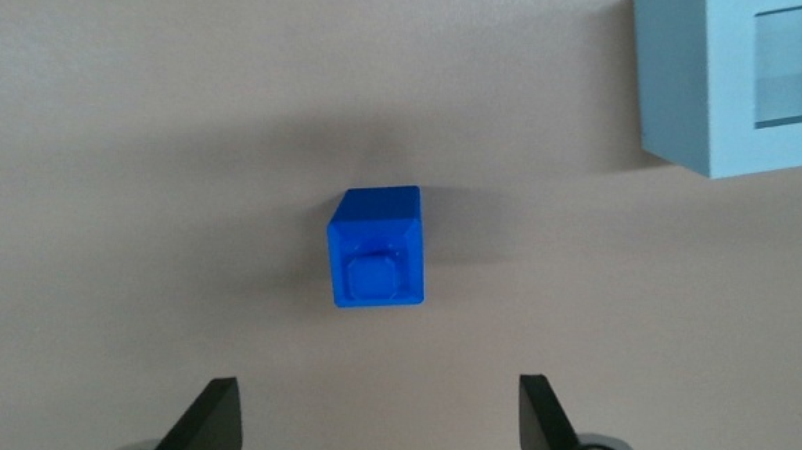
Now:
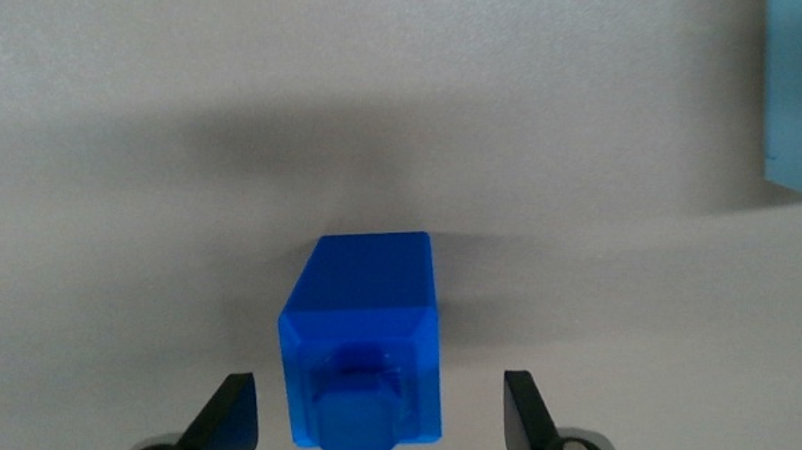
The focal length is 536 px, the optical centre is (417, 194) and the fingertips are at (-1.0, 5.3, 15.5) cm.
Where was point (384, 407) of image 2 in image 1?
[388, 270]
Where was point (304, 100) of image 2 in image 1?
[335, 101]
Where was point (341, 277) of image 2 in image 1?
[363, 208]
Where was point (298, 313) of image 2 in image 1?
[338, 222]
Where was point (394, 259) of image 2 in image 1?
[395, 197]
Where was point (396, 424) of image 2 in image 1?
[395, 282]
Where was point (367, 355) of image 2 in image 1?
[379, 245]
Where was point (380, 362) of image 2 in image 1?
[386, 248]
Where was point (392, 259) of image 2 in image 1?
[394, 197]
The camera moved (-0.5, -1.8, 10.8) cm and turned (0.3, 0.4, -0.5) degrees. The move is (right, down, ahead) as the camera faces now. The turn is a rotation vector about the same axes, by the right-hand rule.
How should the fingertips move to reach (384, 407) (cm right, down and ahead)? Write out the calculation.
In image 1: (388, 270)
Lens distortion: small
Corrected for the turn = (388, 270) rotated by (-0.3, -0.4, 0.5) degrees = (384, 273)
Parallax in y = 273 - 407 = -134 px
Pixels from centre = 273 - 194 = 79 px
Depth = (focal length * move down - pixels from centre * move ahead) / parallax = (536 * (-1.8) - 79 * 10.8) / (-134) = (-964.8 - 853.2) / (-134) = -1818 / (-134) = 13.6 cm
Right of the camera = (x - centre x) * depth / focal length = (384 - 417) * 13.6 / 536 = -0.8 cm
Down from the camera = (y - centre y) * depth / focal length = (407 - 194) * 13.6 / 536 = 5.4 cm
From the fingertips = (right, down, depth) - fingertips = (-0.8, 5.4, 13.6) - (-1.0, 5.3, 15.5) = (0.2, 0.1, -1.9) cm
Between the fingers? yes
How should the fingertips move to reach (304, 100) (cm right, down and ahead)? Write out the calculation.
In image 1: (335, 101)
Lens distortion: small, but there's too little parallax to triangulate reliably
Estimated depth ~ 20.0 cm
Right of the camera = (x - centre x) * depth / focal length = (304 - 417) * 20.0 / 536 = -4.2 cm
Down from the camera = (y - centre y) * depth / focal length = (100 - 194) * 20.0 / 536 = -3.5 cm
From the fingertips = (right, down, depth) - fingertips = (-4.2, -3.5, 20.0) - (-1.0, 5.3, 15.5) = (-3.2, -8.8, 4.5) cm
Between the fingers? no
